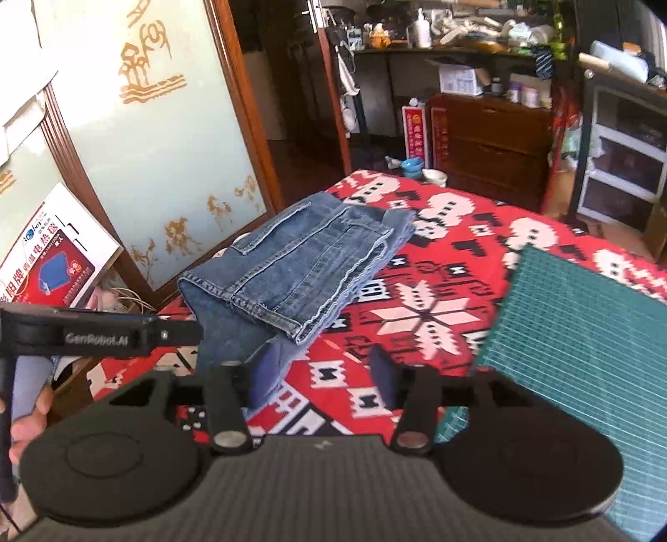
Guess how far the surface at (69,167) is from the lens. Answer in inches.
29.9 inches from the camera.
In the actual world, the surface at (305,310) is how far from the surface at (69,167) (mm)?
Just about 1073 millimetres.
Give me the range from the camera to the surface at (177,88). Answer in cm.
Approximately 95.9 centimetres.
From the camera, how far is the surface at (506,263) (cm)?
Approximately 31.5 centimetres.
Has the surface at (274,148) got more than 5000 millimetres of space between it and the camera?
no
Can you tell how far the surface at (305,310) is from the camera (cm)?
Roughly 27.3 centimetres from the viewpoint.
